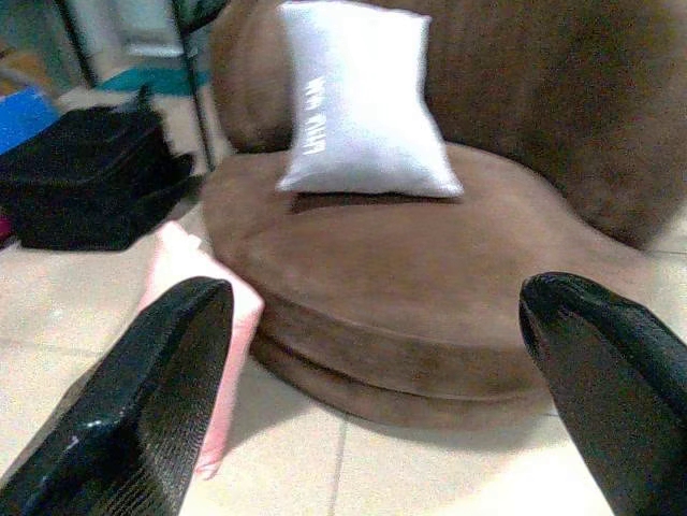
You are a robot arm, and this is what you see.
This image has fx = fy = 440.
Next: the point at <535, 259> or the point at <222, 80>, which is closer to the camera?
point at <535, 259>
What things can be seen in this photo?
There is a brown padded seat, a silvery-white pillow with writing on it, a pink pillow, a black bag-like object, something blue, a tiled floor and two dark gripper fingers.
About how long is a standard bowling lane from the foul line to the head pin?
A standard bowling lane is about 18 metres (60 feet) long from the foul line to the head pin.
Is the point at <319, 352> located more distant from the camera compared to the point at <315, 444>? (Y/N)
N
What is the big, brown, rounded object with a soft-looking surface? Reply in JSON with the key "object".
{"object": "sofa chair"}
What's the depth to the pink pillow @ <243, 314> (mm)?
639
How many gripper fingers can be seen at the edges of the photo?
Two gripper fingers
